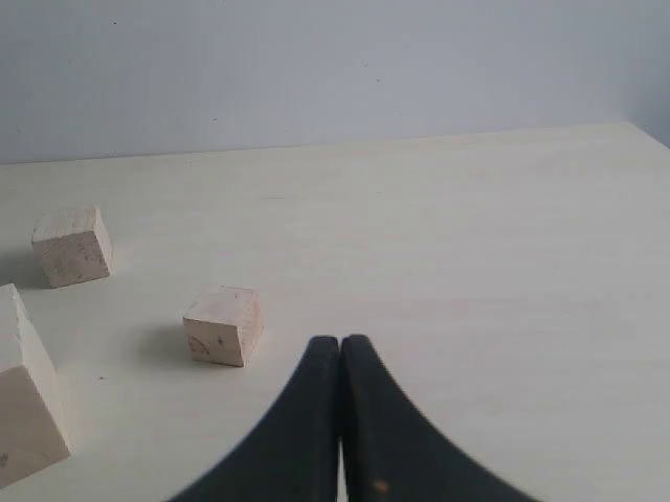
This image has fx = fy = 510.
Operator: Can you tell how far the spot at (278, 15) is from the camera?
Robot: Somewhere near 59.5 centimeters.
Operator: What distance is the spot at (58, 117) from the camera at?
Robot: Maybe 65.1 centimeters.
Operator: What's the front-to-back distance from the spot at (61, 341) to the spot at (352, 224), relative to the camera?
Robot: Close to 12.2 centimeters.
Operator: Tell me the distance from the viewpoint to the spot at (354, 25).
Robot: 60.7 centimeters from the camera.
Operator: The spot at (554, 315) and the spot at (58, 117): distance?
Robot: approx 60.9 centimeters
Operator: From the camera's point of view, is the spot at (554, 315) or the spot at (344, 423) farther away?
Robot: The spot at (554, 315) is further away.
